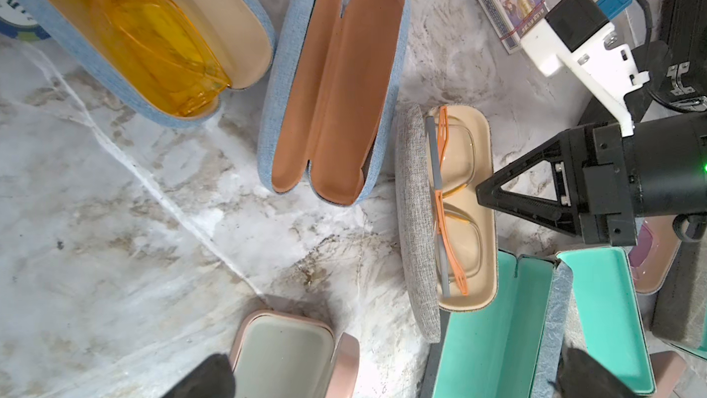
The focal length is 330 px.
What's the remaining forward stroke to the open blue case located at 333,85? Round it.
8 in
Right or left: which way to slide the gripper toward the open blue case located at 333,85?
left
